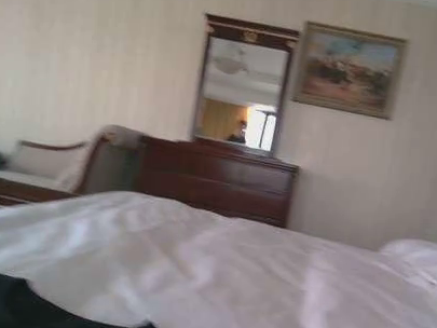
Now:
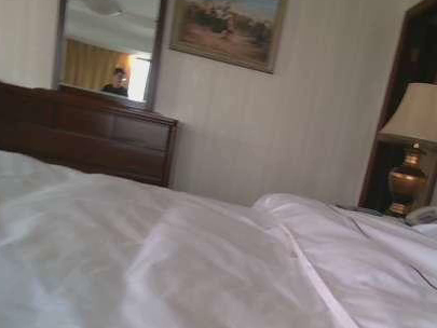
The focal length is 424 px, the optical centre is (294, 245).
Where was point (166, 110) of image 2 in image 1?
[288, 157]
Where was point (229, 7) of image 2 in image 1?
[349, 59]
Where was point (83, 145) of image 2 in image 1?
[213, 190]
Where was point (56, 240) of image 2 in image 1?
[234, 283]
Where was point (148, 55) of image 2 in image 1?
[270, 108]
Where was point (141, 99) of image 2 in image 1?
[267, 148]
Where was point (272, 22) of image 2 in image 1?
[390, 70]
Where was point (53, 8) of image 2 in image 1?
[195, 72]
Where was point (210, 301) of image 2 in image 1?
out of view
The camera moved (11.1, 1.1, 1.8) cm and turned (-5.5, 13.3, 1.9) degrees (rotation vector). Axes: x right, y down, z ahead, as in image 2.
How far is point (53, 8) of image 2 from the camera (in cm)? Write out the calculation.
Same point in image 1: (195, 72)
Lens distortion: too large to triangulate
Estimated depth ≈ 295.4 cm
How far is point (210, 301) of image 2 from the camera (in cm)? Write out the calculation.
Same point in image 1: out of view, so can't triangulate
Estimated depth ≈ 56.6 cm
